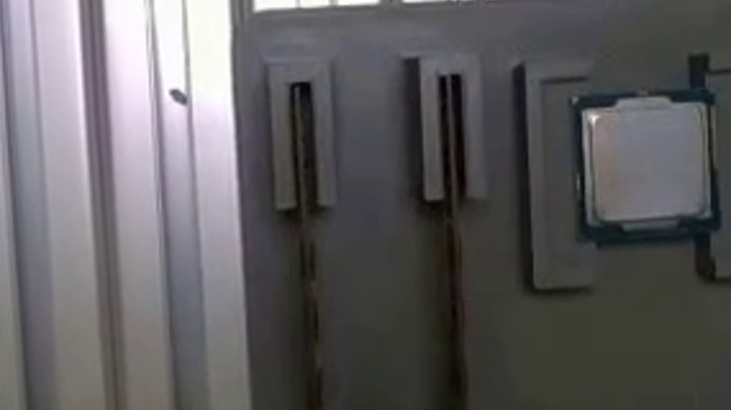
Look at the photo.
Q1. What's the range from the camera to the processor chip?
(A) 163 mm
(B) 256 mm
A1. B

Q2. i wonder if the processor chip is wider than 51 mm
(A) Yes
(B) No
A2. B

